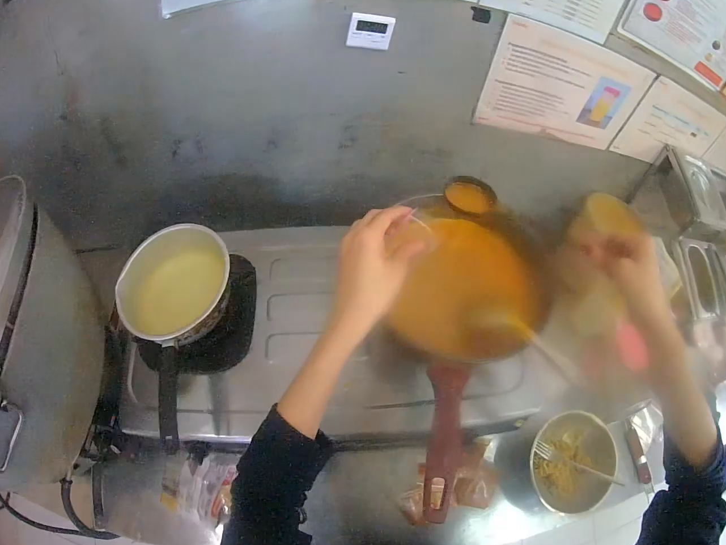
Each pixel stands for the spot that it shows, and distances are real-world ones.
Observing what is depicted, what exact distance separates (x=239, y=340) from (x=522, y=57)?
61.4 cm

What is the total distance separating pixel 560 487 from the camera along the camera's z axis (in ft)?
1.54

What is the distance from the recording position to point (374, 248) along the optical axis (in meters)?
0.31

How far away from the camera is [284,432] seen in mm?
312

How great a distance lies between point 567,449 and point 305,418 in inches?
20.40

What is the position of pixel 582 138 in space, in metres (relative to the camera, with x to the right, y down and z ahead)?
(0.403, -0.265, 0.530)

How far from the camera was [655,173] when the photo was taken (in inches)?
22.66

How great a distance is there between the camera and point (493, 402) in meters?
0.50

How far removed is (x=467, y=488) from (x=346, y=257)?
456 millimetres

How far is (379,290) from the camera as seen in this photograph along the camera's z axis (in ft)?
1.00

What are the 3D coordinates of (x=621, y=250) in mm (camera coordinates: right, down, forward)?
(256, -28, 280)

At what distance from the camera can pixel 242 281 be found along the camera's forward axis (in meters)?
0.56

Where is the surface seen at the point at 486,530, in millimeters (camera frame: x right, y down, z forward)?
(205, 458, 464)

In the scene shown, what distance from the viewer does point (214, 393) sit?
477 mm

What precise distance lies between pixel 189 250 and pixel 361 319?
398mm

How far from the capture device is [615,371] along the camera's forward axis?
0.58 metres
